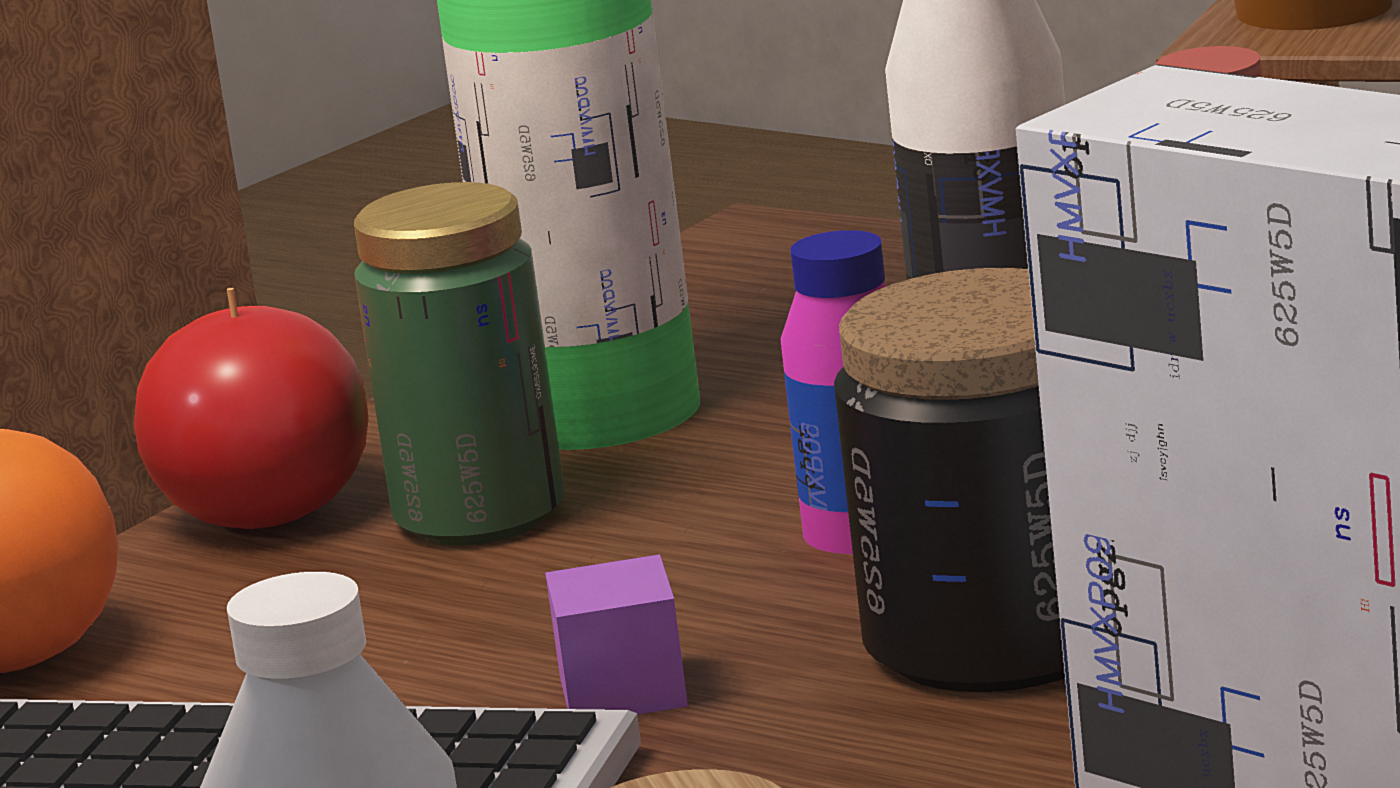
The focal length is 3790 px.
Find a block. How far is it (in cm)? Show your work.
Pixel: (617, 636)
Endpoints: (606, 563), (627, 709)
Apparent span = sqrt((627 - 606)^2 + (709 - 563)^2) = 148 px
True span: about 4.7 cm
Depth = focal length * true span / apparent span = 3790 * 4.7 / 148 = 120.4 cm
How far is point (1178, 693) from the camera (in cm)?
103.1
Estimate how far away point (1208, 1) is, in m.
4.23
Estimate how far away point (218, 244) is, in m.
1.82
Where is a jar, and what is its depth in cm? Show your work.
Pixel: (950, 482)
Endpoints: (926, 275), (964, 691)
Apparent span = sqrt((964 - 926)^2 + (691 - 275)^2) = 418 px
True span: about 12.9 cm
Depth = focal length * true span / apparent span = 3790 * 12.9 / 418 = 117.0 cm
